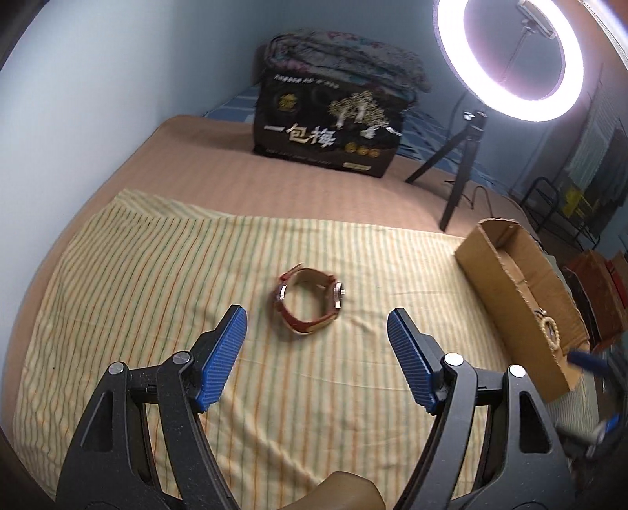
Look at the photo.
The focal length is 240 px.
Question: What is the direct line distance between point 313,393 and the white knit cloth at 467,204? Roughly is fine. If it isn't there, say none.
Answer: none

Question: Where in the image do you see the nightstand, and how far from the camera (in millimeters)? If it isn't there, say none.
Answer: none

